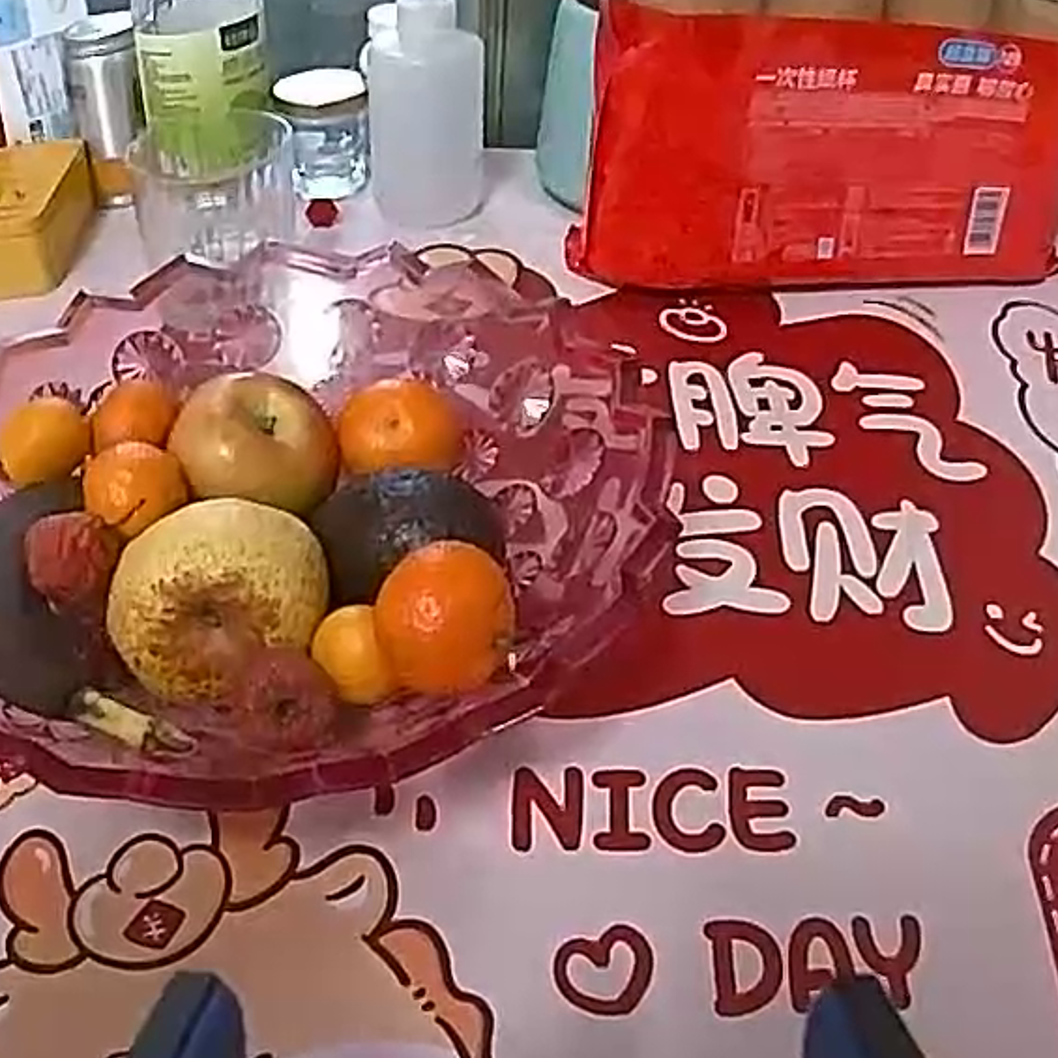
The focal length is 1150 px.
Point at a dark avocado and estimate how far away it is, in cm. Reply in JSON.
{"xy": [379, 517], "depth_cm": 37.0}
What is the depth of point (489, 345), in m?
0.442
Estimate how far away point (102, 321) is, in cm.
43.1
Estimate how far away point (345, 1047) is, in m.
0.317
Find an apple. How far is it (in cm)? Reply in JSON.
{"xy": [253, 433], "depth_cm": 39.3}
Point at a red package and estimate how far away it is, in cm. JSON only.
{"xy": [753, 145], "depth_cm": 49.1}
